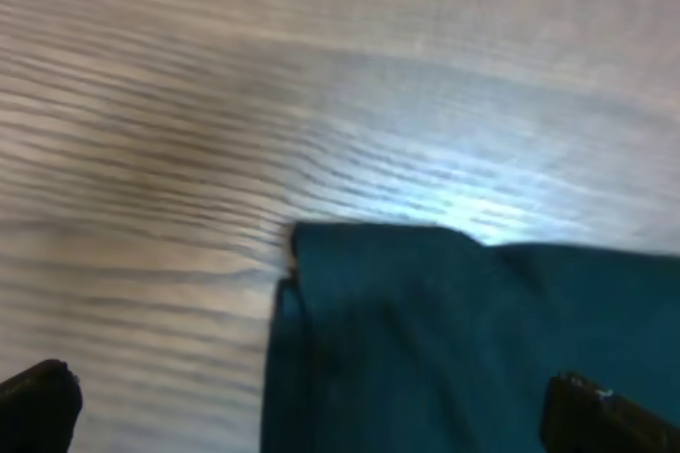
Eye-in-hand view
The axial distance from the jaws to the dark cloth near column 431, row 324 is 70 mm.
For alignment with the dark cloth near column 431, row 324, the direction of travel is right.
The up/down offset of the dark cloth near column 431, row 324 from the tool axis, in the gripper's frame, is 41 mm down.
